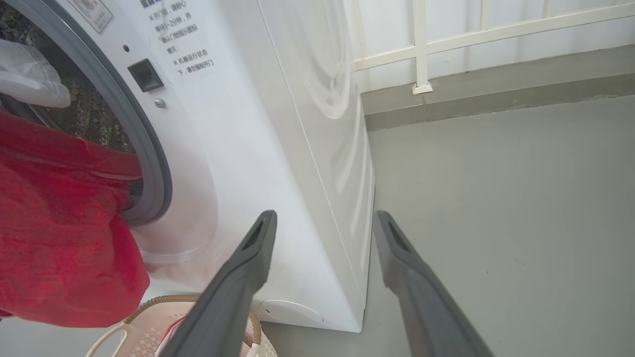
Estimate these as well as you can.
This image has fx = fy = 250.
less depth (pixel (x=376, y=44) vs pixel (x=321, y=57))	pixel (x=321, y=57)
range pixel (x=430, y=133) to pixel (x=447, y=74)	0.354 m
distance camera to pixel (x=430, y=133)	0.796 m
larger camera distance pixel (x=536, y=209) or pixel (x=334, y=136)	pixel (x=536, y=209)
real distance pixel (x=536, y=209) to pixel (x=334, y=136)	0.457 m
